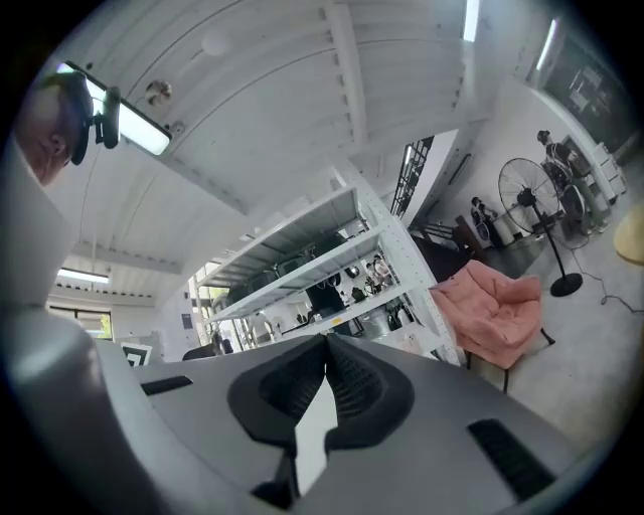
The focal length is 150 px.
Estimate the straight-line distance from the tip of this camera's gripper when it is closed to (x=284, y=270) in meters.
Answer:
1.314

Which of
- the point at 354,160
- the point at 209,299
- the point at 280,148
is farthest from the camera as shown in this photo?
the point at 209,299

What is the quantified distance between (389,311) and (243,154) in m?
2.921

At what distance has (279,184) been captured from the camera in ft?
7.154

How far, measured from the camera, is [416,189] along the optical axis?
4499 mm

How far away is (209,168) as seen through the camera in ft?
4.790

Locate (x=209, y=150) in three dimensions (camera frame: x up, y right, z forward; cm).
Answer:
(125.6, -129.9, 127.4)

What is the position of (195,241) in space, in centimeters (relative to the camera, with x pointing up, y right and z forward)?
(34.5, -236.4, 232.8)

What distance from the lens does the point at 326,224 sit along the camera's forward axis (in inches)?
65.98

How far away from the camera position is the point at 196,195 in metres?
1.635

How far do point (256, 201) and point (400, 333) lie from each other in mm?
2672

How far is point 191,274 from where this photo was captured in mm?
2710

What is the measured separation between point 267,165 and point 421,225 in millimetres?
6208

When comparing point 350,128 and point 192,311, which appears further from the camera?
point 192,311

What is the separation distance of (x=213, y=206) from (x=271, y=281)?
5.340 feet

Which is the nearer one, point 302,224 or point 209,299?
point 302,224

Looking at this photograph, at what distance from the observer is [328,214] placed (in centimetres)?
148.6

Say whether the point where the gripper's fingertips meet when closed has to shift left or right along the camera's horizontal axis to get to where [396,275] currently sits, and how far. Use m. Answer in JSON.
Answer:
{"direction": "right", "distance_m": 0.784}

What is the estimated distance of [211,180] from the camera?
1615mm

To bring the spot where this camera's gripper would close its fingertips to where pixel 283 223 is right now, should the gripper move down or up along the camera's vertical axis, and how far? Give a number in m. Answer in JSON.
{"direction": "up", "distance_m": 0.384}

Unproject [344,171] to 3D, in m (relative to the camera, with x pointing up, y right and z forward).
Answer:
(1.185, 0.275, 1.855)

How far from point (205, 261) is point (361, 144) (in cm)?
346.8

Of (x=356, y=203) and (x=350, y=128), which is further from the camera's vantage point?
(x=350, y=128)

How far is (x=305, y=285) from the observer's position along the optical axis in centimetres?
177.4

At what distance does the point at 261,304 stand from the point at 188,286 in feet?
16.098

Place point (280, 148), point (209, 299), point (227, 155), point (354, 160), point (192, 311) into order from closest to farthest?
point (227, 155)
point (280, 148)
point (354, 160)
point (192, 311)
point (209, 299)

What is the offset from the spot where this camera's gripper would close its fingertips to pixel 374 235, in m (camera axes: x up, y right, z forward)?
(0.238, 0.387, 0.996)
